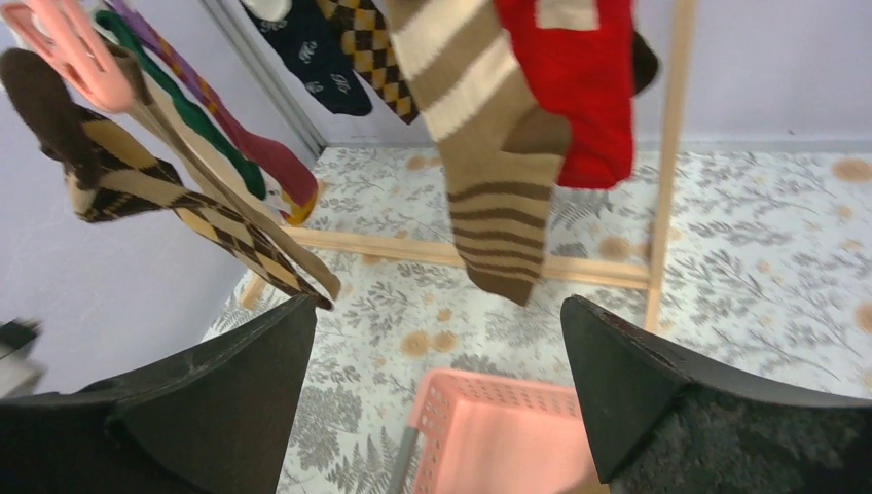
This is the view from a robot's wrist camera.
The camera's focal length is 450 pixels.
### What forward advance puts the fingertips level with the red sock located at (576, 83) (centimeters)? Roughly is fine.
about 18 centimeters

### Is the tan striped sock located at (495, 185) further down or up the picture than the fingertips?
up

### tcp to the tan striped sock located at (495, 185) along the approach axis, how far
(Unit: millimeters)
about 150 millimeters

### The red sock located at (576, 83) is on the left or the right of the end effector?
right

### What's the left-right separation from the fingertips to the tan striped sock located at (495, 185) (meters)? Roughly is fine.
right 0.04 meters

